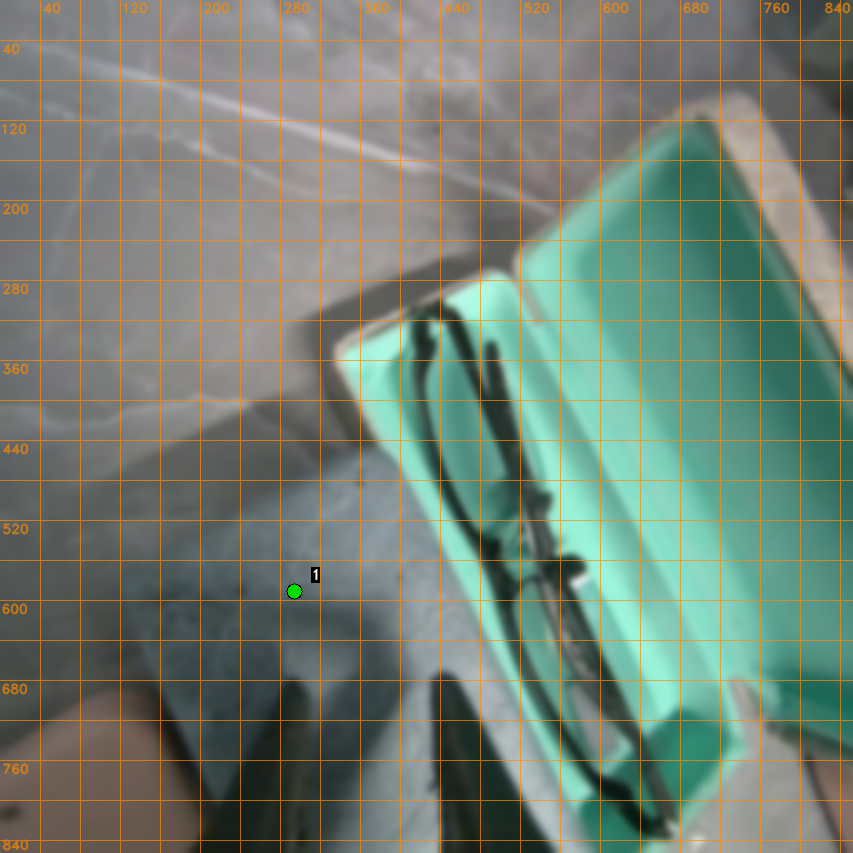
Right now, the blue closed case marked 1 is 3 cm from the gripper tips.
